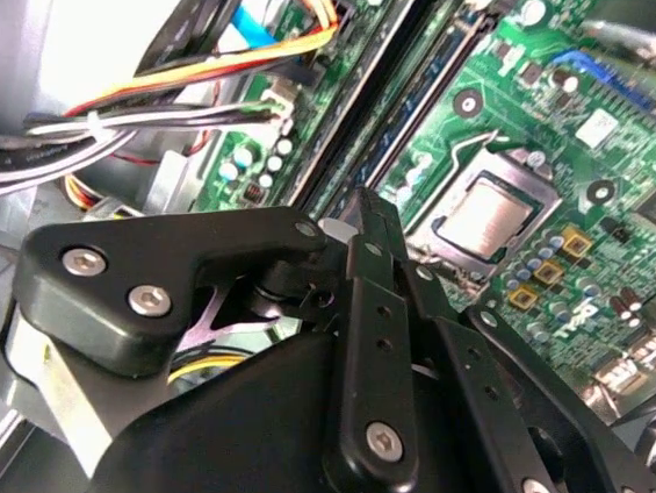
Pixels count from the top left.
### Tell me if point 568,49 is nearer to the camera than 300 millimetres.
Yes.

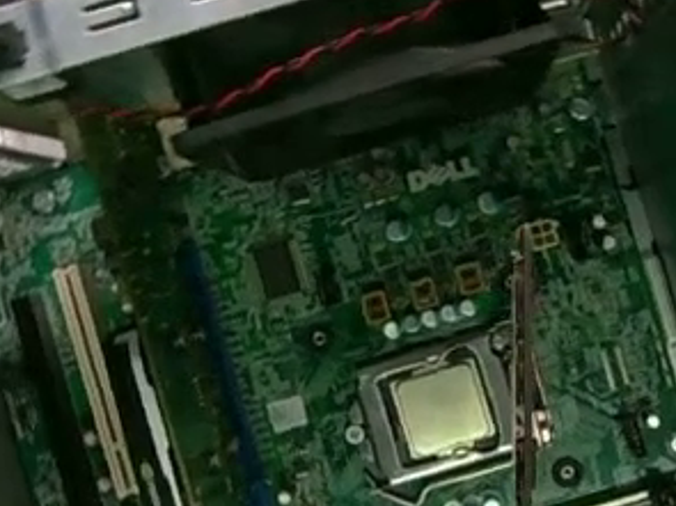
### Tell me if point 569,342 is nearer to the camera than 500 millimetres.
Yes.

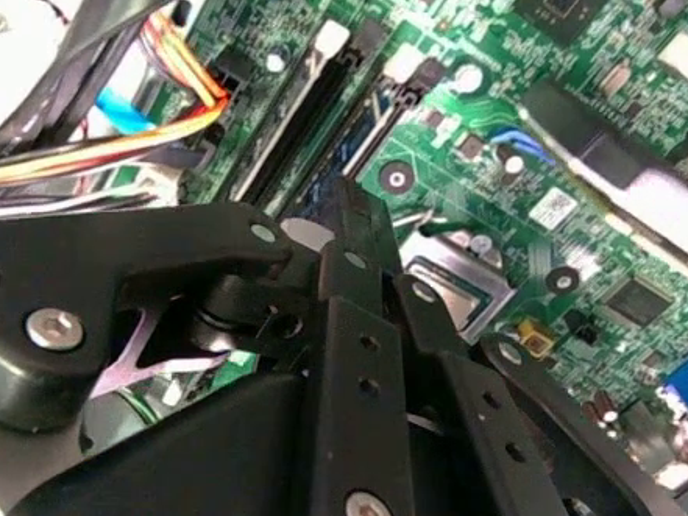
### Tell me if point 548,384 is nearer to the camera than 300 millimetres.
Yes.

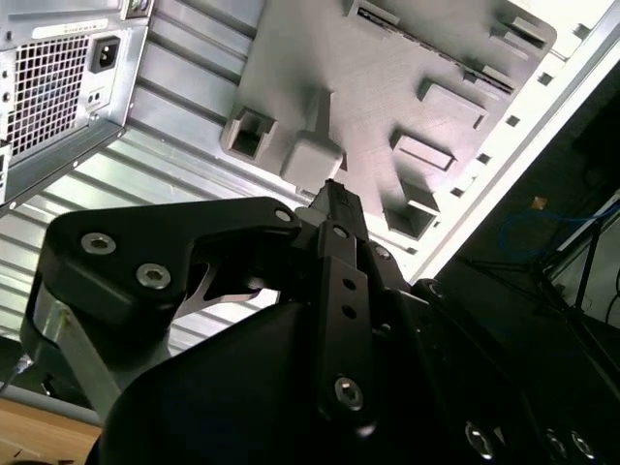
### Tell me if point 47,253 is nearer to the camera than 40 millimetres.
No.

